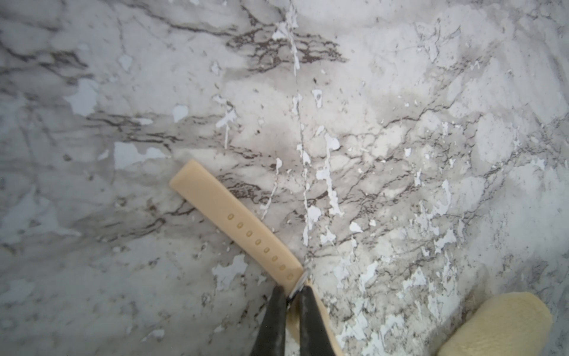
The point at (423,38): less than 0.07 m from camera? No
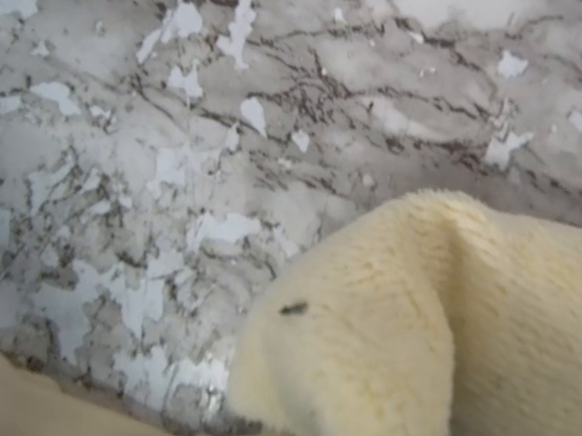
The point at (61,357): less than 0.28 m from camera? Yes
